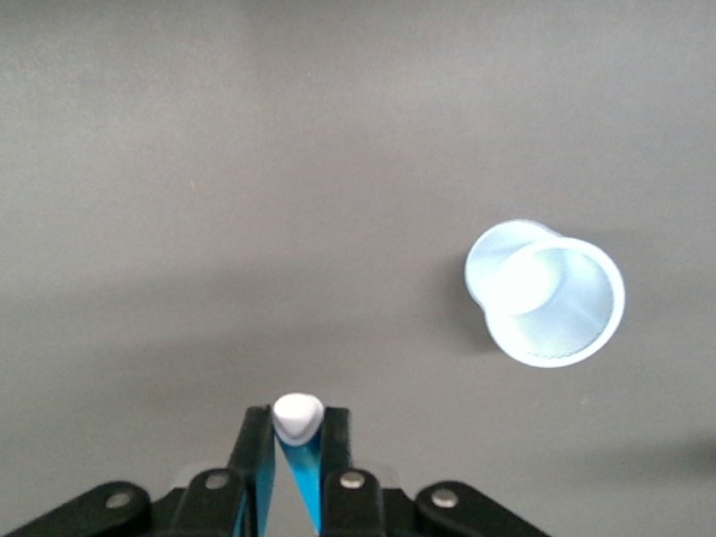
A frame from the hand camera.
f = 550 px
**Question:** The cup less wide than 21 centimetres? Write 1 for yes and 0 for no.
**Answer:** 1

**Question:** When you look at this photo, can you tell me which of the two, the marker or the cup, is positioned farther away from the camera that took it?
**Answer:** the cup

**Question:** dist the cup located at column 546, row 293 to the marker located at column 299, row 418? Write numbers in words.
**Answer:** thirty-six centimetres

